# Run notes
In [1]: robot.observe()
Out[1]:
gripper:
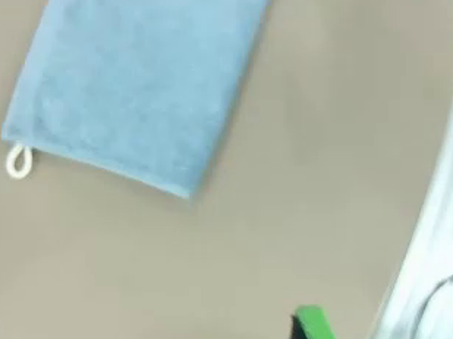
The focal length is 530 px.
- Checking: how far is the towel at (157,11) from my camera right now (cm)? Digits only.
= 45.2
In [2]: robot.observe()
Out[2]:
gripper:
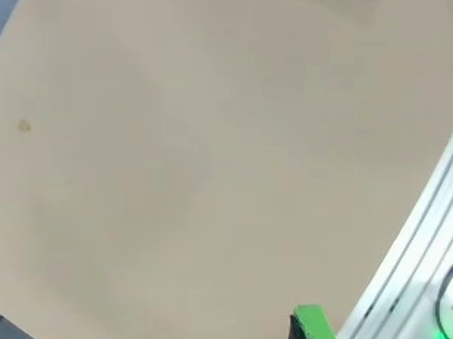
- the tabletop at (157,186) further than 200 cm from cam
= no
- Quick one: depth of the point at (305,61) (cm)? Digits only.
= 64.5
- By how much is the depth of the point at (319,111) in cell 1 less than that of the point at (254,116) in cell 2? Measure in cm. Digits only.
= 17.4
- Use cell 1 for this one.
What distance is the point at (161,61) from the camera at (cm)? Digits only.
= 45.5
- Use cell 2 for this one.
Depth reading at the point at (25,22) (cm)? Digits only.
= 68.7
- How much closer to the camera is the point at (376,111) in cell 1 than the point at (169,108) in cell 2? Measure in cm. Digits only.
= 17.7
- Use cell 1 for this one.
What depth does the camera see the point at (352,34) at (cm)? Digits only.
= 48.1
